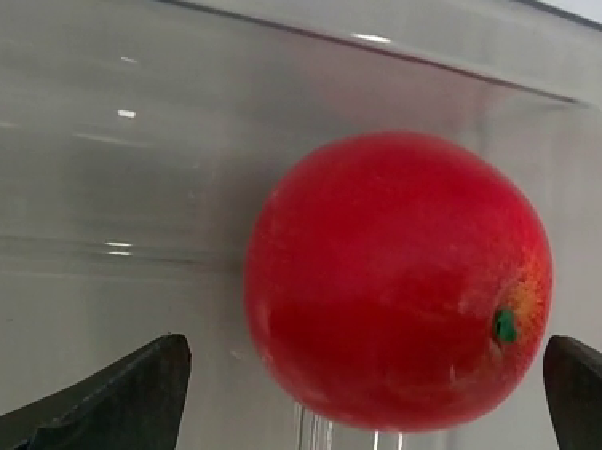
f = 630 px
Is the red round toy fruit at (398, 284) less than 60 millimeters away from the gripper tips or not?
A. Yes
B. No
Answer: A
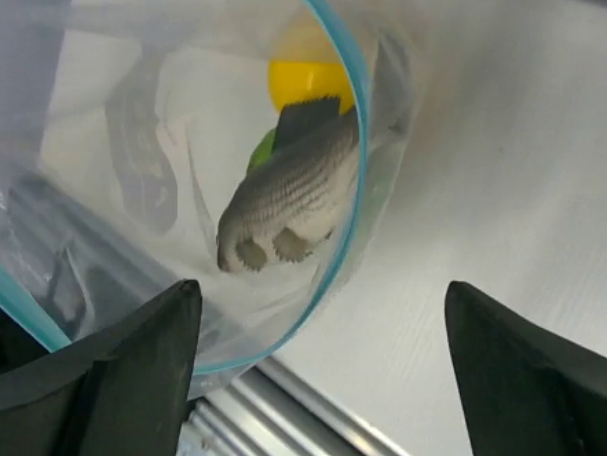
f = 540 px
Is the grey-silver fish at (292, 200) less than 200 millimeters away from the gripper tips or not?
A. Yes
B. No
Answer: A
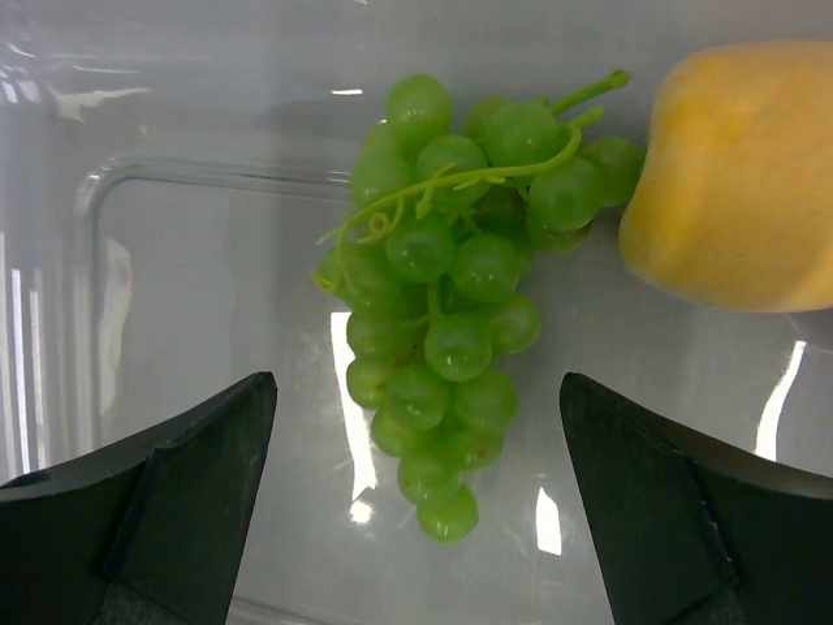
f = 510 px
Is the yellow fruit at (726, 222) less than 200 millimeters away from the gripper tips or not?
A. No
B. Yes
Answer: B
